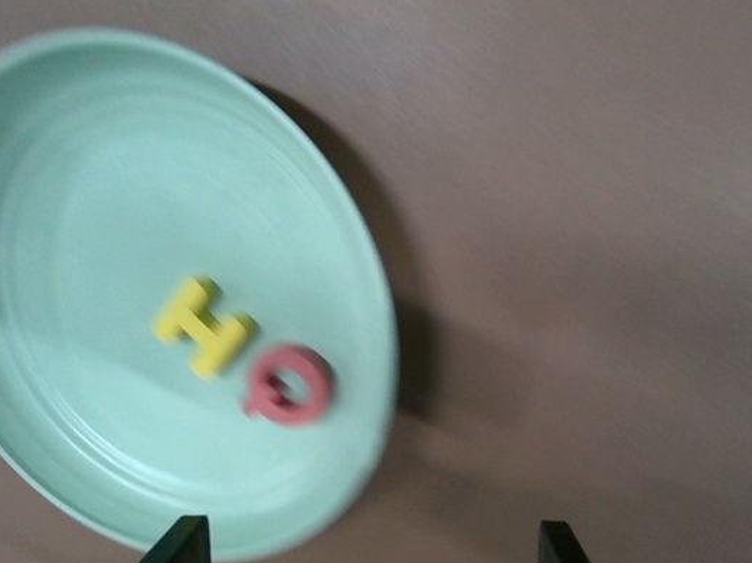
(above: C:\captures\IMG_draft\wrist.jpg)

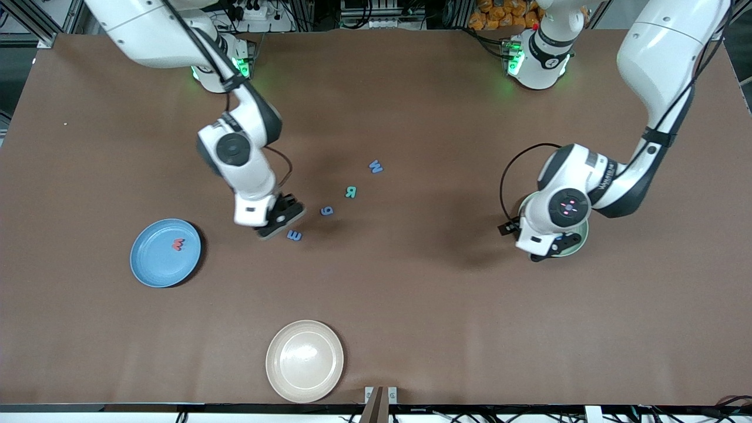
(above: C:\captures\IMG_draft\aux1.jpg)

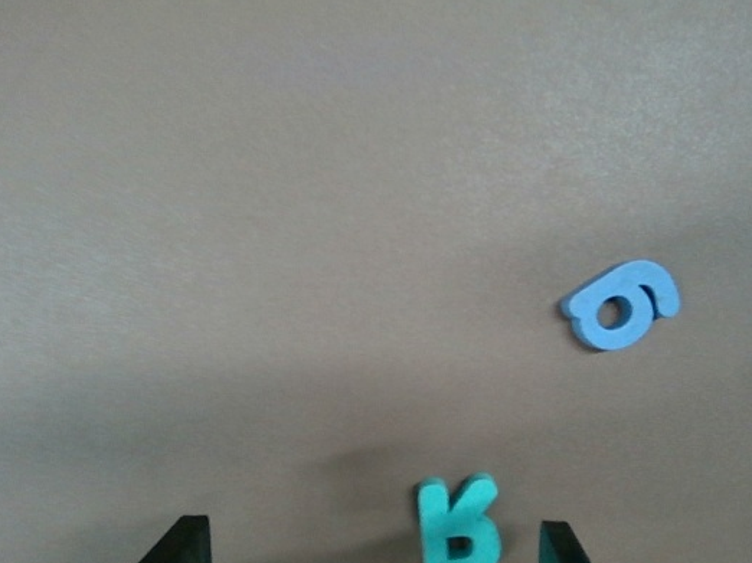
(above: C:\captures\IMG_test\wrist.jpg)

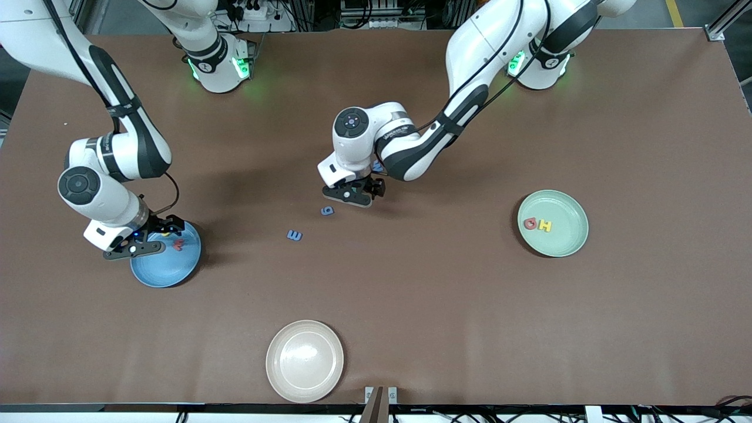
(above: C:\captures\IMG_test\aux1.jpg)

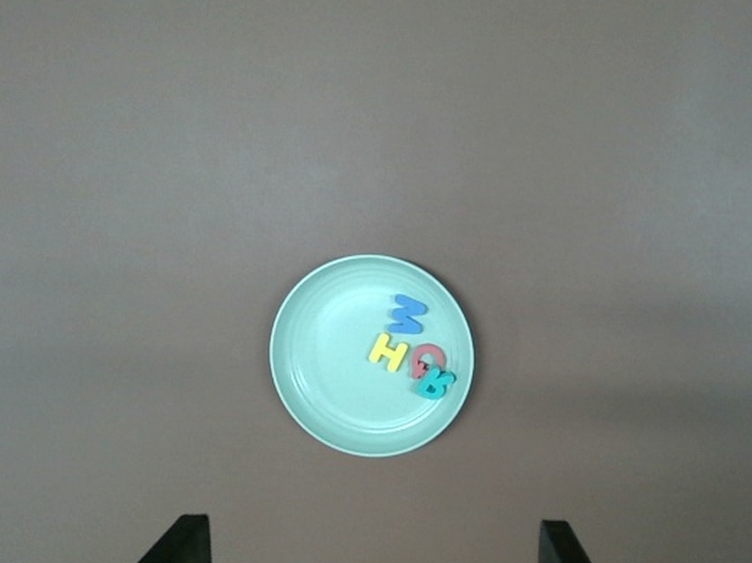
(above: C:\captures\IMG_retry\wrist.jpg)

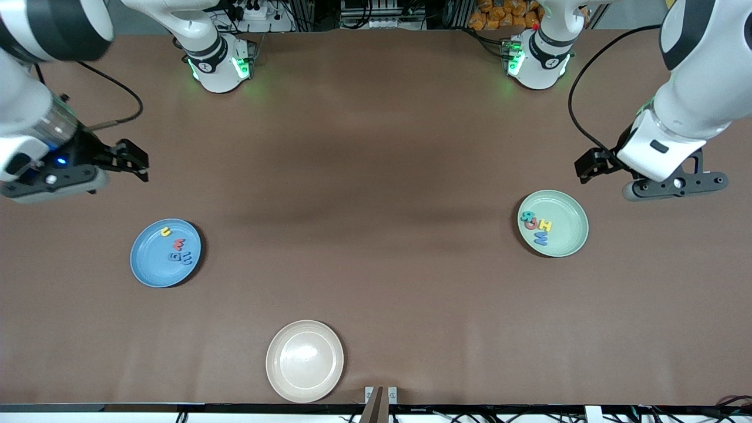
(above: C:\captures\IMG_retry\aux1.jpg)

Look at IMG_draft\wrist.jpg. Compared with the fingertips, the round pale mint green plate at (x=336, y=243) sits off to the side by 1.6 cm left.
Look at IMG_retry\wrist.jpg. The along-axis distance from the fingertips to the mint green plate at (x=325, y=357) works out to 40.4 cm.
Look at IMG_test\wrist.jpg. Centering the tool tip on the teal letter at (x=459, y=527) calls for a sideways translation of 2.6 cm right.
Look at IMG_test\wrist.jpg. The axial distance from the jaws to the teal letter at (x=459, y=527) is 1.6 cm.
